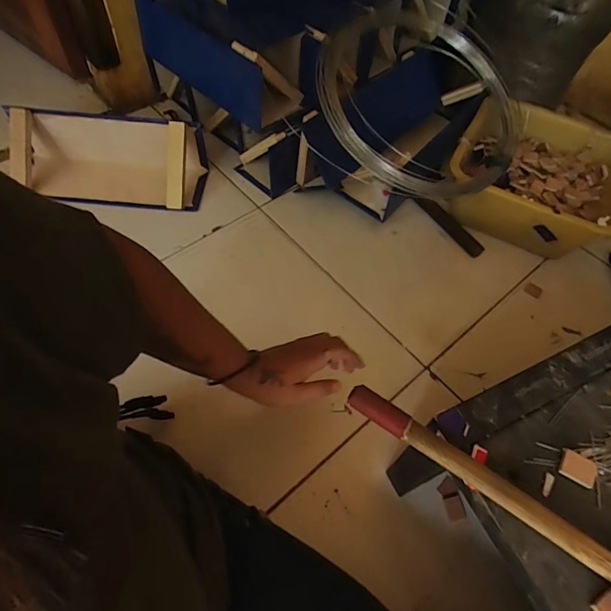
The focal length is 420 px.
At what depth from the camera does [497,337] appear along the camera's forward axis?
646mm

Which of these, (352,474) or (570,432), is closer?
(570,432)

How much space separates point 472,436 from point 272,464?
36.3 cm

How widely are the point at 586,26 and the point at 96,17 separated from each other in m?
0.843

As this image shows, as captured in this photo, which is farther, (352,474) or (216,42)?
(216,42)

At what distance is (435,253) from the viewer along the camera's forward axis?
0.716m

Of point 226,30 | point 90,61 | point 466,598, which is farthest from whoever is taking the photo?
point 90,61

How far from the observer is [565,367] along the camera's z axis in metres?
0.397

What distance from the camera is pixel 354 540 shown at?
495 mm

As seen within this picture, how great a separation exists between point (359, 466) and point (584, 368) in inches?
10.86

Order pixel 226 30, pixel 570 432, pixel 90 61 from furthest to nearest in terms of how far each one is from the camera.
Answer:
pixel 90 61 > pixel 226 30 > pixel 570 432

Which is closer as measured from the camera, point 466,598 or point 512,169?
point 466,598

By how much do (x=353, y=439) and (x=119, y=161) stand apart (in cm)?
63.9

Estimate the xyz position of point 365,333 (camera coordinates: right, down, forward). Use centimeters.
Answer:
(9.0, 4.1, 63.7)

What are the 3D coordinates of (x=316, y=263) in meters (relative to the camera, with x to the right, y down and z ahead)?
(0.017, -0.072, 0.700)

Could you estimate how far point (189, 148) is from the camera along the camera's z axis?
75.4 centimetres

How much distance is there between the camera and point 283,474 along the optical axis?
638 mm

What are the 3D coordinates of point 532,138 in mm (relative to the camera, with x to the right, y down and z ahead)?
(431, -318, 785)

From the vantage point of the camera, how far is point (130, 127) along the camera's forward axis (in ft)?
2.297

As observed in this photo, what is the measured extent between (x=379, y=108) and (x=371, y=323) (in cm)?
41.9

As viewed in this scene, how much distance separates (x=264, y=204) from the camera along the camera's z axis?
2.478 feet

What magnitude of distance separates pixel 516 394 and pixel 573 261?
0.480 meters

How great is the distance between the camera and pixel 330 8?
751 mm
